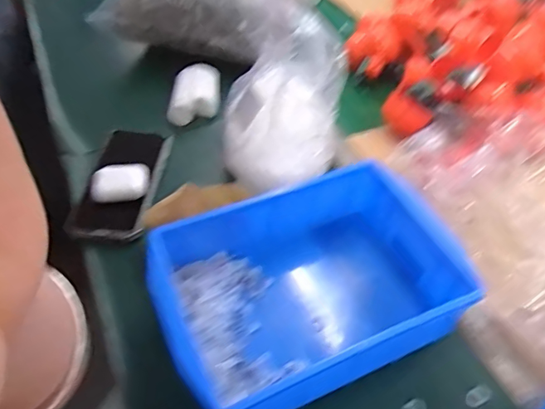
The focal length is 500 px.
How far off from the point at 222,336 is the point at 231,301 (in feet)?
0.120

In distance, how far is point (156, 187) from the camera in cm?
55.5

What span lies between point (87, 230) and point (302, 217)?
8.46 inches

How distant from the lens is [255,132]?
515 millimetres

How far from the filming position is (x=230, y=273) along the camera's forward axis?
0.481 meters

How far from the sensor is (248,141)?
52.1cm

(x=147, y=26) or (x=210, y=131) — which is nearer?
(x=210, y=131)

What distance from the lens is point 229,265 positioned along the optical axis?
1.596ft

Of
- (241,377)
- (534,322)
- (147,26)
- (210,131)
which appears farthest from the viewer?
(147,26)

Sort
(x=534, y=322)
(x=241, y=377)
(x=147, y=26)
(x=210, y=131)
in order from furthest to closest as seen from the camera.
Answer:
(x=147, y=26), (x=210, y=131), (x=534, y=322), (x=241, y=377)

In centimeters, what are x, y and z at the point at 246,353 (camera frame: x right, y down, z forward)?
(-2.2, 12.7, 42.9)

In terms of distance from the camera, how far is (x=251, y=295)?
47.0 cm

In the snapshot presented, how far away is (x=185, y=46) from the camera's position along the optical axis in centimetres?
67.7

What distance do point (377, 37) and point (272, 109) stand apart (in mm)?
309

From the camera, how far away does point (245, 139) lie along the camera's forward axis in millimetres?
522

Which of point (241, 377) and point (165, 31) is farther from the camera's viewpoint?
point (165, 31)

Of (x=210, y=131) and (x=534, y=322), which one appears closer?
(x=534, y=322)

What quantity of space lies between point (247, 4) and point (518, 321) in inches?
18.92

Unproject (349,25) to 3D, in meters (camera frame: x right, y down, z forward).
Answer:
(0.135, -0.315, 0.854)

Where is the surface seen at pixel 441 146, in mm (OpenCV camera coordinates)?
(182, -62, 525)

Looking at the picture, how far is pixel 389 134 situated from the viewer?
65.6 centimetres

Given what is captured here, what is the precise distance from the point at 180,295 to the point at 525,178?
356 millimetres

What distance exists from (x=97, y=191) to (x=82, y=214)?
0.028m
